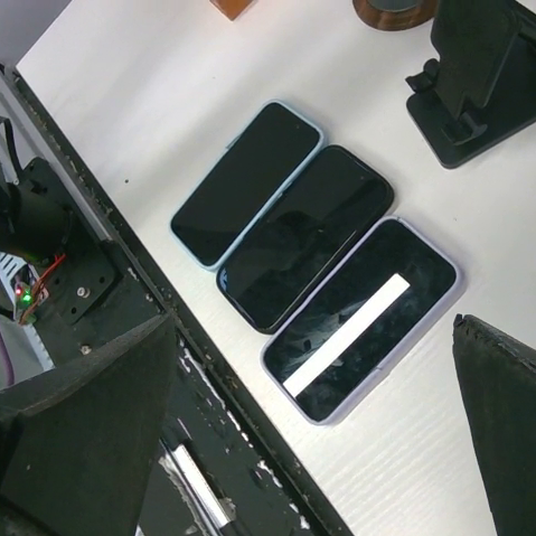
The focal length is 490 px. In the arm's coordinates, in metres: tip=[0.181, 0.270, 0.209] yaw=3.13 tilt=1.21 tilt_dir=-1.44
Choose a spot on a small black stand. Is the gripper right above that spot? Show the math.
Small black stand: pixel (529, 75)
Going straight down, the gripper lands at: (422, 373)
Gap right in the picture ≈ 0.093 m
Gap up in the picture ≈ 0.205 m
Picture right, in the arm's axes = (cos(yaw), sin(yaw)) = (cos(3.13), sin(3.13)) = (-1.000, 0.012)
Picture up, in the arm's axes = (-sin(yaw), cos(yaw)) = (-0.012, -1.000)
Move = gap right × picture right + gap up × picture up = 0.093 × (-1.000, 0.012) + 0.205 × (-0.012, -1.000) = (-0.095, -0.204) m
Goal = tip + move = (0.181, 0.270) + (-0.095, -0.204) = (0.086, 0.066) m
Distance to move = √((-0.095)² + (-0.204)²) = 0.225 m
Lined up (within 0.02 m)? 0.225 ≥ 0.02, so no
